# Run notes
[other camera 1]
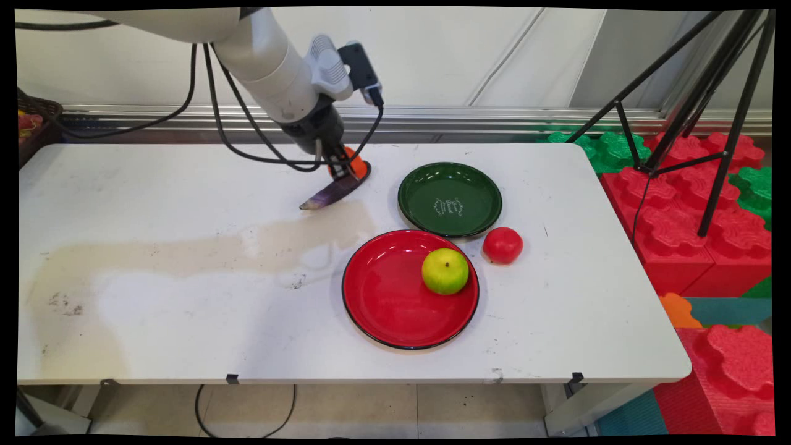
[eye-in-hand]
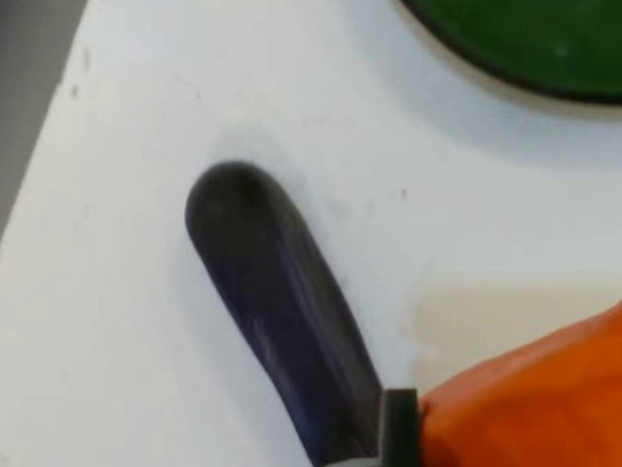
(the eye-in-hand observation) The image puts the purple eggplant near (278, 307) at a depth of 37.2 cm.
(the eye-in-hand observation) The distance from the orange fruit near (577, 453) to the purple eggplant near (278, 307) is 22.0 cm.
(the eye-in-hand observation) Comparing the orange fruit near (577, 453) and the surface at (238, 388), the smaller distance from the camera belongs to the orange fruit near (577, 453).
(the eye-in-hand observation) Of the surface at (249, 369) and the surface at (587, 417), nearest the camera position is the surface at (587, 417).
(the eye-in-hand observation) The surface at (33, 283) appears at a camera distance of 46.4 cm.
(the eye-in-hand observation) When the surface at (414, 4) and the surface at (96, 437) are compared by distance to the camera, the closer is the surface at (414, 4).
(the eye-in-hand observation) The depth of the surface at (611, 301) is 36.1 cm.
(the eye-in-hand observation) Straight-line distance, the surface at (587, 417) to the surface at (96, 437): 31.9 cm.
